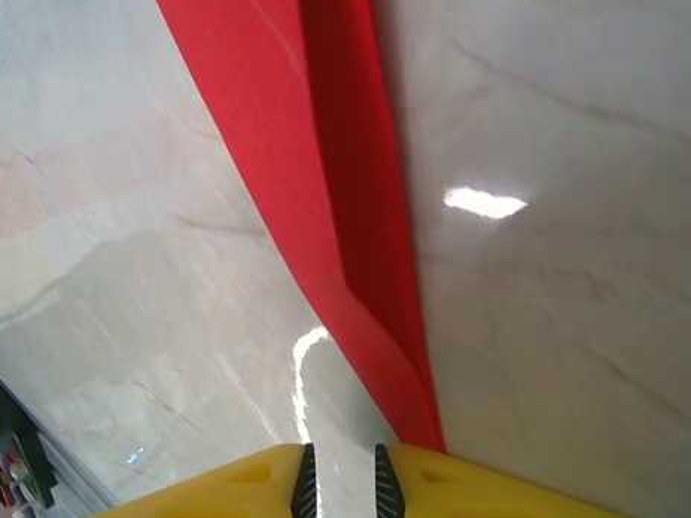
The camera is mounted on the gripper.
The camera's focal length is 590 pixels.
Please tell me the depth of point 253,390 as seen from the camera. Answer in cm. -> 11.8 cm, roughly.
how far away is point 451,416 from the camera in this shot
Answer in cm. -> Close to 8.1 cm.
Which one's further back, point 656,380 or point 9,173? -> Point 9,173, it's more distant.
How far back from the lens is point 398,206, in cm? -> Looks like 6.9 cm.
